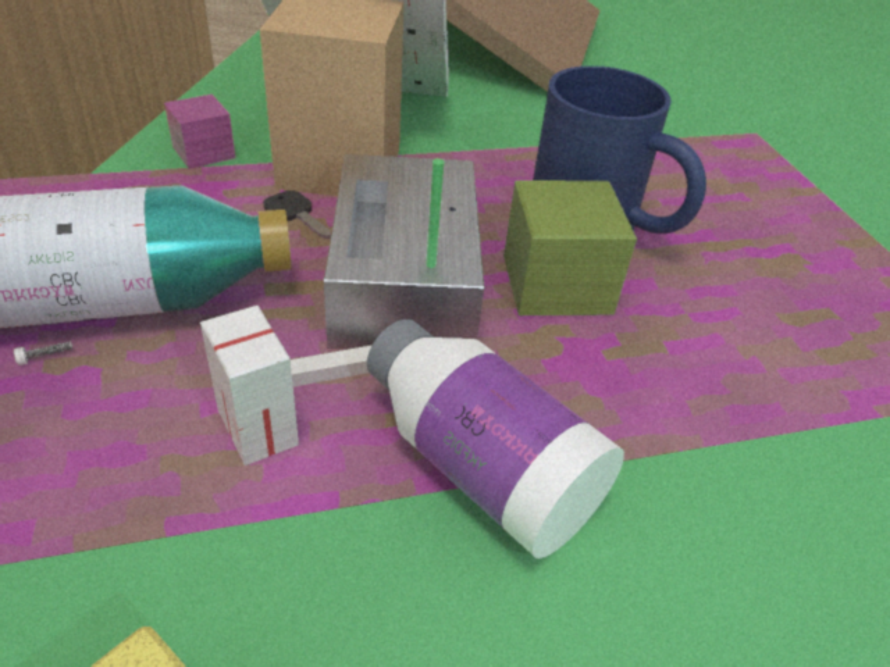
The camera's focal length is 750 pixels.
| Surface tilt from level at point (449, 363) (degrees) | 12 |
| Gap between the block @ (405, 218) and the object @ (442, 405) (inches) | 0.6 |
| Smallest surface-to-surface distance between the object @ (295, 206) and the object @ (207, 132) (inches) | 2.2 |
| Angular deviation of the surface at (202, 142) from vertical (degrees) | 0 |
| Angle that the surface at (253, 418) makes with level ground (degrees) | 90 |
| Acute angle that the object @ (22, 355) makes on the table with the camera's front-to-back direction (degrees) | 62 |
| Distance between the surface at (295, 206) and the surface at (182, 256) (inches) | 4.7 |
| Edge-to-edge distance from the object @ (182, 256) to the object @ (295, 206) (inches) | 1.6 |
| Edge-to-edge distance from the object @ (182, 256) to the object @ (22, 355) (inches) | 0.4 |
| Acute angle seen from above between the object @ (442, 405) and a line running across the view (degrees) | 47 |
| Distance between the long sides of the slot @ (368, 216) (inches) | 0.7 |
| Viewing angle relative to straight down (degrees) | 48 |
